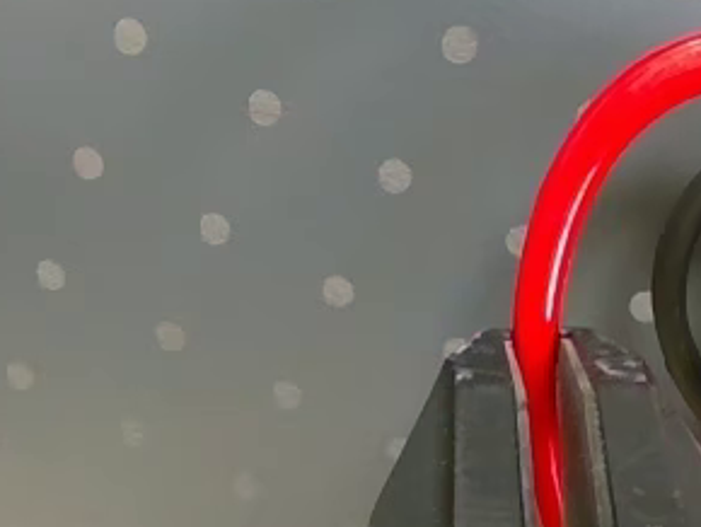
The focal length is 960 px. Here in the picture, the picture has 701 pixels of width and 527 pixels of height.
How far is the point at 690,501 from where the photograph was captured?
0.083 m

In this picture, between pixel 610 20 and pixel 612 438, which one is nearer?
pixel 612 438

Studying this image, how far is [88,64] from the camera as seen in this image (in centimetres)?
16.1

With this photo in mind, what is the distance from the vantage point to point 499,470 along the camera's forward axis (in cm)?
9.2

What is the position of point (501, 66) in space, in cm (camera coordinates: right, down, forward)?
(2.3, -3.0, 14.5)

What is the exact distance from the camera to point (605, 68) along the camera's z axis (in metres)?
0.142

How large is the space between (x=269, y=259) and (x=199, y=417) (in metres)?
0.035

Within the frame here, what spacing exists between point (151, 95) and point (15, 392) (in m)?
0.066

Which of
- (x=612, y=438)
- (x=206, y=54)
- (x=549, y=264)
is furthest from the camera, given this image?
(x=206, y=54)

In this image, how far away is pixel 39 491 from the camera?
19.5cm

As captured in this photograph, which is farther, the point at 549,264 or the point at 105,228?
the point at 105,228

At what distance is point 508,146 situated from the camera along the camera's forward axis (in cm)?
14.9

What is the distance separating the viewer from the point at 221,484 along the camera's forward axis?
0.184 m

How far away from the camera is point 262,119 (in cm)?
15.7

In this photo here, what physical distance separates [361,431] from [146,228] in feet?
0.169

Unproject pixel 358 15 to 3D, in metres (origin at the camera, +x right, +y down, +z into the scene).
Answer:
(0.002, -0.037, 0.148)

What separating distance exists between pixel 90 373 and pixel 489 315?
0.075 m

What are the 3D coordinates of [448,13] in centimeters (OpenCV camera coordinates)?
(1.5, -3.7, 14.5)

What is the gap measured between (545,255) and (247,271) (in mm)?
64

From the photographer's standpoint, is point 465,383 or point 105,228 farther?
point 105,228

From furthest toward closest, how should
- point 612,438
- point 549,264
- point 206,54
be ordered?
point 206,54, point 549,264, point 612,438

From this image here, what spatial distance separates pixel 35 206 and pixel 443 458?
10.4 cm

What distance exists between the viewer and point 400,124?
0.152 meters
